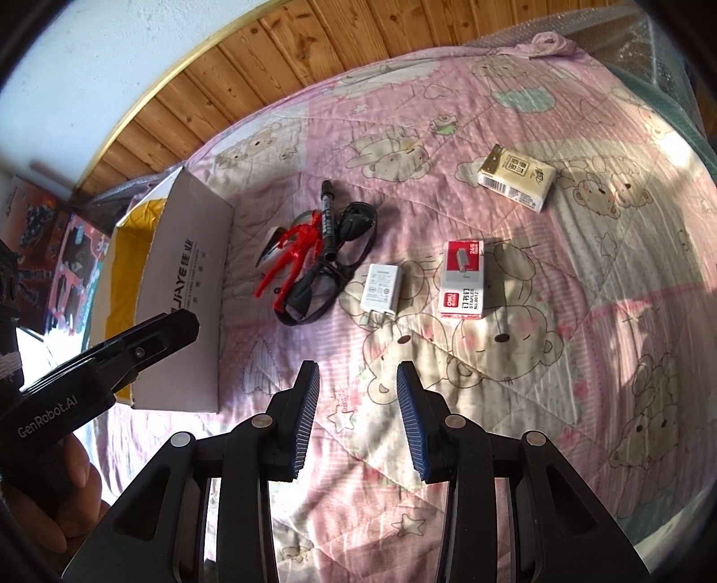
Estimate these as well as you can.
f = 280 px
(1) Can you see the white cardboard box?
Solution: Yes.
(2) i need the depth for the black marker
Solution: The camera is 10.9 inches from the black marker.
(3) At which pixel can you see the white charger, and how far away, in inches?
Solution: (380, 289), 9.7 inches
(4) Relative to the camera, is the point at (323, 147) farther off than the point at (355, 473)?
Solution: Yes.
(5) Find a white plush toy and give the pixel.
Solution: This photo doesn't show any white plush toy.
